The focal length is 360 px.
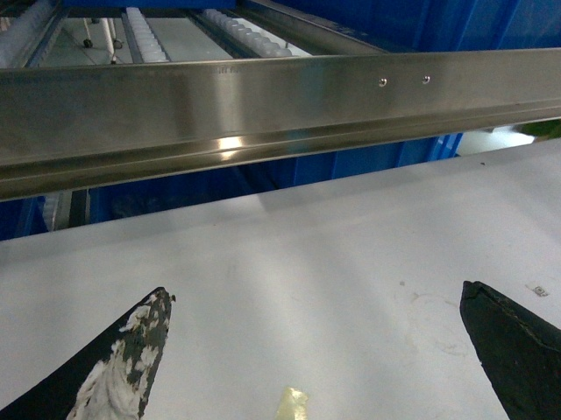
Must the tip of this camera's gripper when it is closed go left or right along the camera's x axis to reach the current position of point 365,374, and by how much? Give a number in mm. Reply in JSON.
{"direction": "right", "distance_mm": 56}

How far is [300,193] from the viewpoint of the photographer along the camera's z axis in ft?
1.48

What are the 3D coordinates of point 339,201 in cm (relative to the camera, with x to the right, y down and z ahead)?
(6.5, -1.8, 45.1)

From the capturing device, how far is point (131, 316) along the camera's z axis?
83 millimetres

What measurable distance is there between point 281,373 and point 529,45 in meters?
0.49

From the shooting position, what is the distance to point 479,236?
0.44 meters

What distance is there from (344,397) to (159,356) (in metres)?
0.23

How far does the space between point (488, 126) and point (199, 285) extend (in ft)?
1.36

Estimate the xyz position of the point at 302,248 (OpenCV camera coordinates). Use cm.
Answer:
(1.5, 3.7, 38.7)

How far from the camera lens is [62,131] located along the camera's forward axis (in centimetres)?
26.5

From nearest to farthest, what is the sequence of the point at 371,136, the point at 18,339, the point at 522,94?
the point at 18,339
the point at 371,136
the point at 522,94

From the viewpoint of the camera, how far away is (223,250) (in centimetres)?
37.1

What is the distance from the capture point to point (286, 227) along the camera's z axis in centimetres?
40.6

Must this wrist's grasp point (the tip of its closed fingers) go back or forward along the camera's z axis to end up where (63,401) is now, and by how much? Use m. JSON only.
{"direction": "back", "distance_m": 0.039}

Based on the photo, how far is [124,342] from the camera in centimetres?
7.5

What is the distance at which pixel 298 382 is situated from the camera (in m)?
0.28

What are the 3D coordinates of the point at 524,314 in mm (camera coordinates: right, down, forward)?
(55, 23, 82)

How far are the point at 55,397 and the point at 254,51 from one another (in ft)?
1.60

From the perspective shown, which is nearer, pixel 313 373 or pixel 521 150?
pixel 313 373

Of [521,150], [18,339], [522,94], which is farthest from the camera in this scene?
[521,150]

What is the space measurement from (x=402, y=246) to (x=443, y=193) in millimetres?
132

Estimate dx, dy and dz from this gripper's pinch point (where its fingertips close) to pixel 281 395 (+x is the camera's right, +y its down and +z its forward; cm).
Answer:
(-1.4, 11.8, 17.4)

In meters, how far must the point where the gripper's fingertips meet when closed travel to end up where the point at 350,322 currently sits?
0.25

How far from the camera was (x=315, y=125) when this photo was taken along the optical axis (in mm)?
358

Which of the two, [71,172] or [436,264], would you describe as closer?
[71,172]

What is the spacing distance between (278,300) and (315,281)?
1.76 inches

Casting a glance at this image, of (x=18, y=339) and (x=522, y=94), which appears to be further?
(x=522, y=94)
